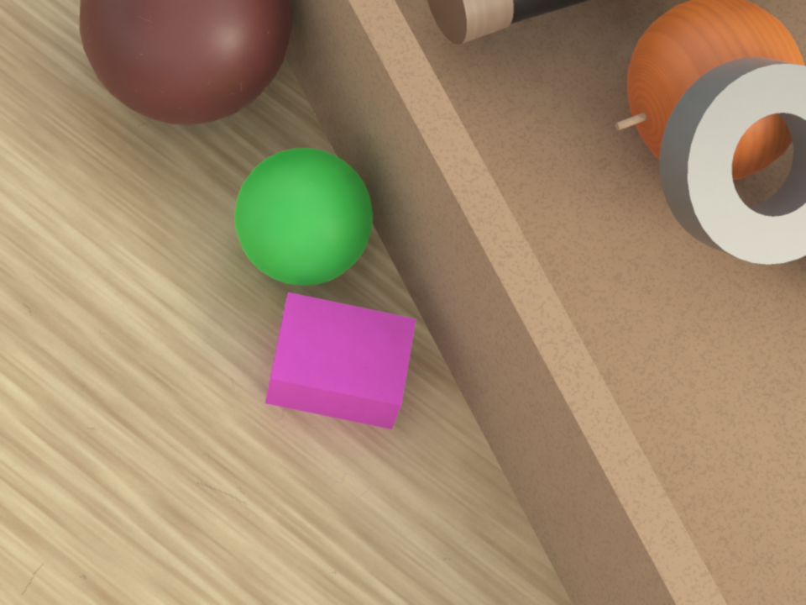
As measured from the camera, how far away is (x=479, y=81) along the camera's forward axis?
2.462 feet

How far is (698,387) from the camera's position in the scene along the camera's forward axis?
0.715 metres

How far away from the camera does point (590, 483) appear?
63.1cm

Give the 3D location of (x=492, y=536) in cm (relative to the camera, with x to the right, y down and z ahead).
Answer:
(2.7, 7.1, 68.6)

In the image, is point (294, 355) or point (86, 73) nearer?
point (294, 355)

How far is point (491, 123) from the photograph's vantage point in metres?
0.744

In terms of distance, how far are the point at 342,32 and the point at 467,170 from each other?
0.066 metres

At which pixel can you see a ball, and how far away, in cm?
[303, 216], 67.7 cm

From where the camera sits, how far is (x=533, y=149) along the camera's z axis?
74.2 centimetres

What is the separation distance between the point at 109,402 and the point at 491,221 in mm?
133

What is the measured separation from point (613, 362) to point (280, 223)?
0.387 feet

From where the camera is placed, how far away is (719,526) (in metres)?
0.696

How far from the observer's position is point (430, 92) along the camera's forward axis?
0.661 metres

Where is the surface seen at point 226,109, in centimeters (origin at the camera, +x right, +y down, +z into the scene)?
(-5.5, -6.0, 70.0)

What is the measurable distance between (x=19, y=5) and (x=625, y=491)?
269 millimetres

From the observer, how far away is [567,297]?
2.366ft

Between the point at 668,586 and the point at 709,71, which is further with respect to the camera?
the point at 709,71

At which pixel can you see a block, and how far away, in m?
(341, 361), 0.682 m

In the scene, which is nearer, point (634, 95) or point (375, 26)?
point (375, 26)
